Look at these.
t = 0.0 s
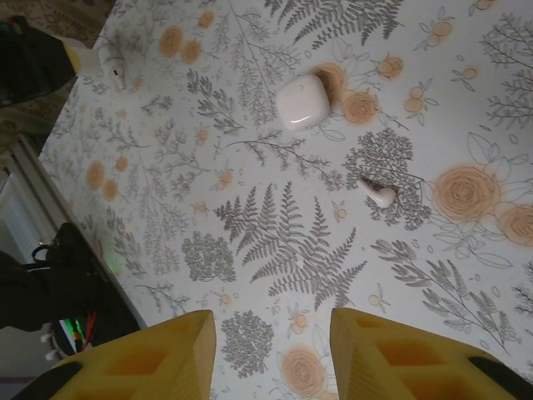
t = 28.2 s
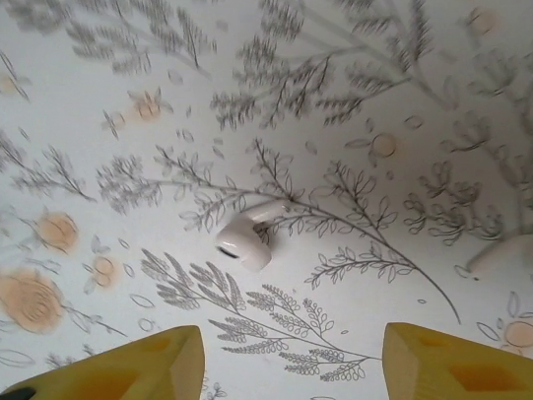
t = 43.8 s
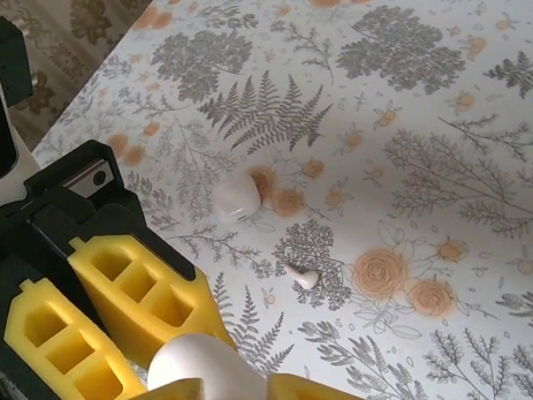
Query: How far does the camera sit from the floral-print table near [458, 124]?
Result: around 38.7 cm
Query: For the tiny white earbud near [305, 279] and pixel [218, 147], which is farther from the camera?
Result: pixel [218, 147]
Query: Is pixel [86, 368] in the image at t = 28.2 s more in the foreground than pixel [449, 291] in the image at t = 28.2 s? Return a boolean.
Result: true
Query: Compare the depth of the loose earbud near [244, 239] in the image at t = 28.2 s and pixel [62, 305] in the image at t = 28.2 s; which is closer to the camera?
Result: the loose earbud near [244, 239] in the image at t = 28.2 s
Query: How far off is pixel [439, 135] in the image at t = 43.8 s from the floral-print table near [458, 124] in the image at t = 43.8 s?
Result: around 1.8 cm
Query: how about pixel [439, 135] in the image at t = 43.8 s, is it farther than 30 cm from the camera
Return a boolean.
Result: true
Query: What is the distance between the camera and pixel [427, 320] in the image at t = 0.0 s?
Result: around 23.7 cm
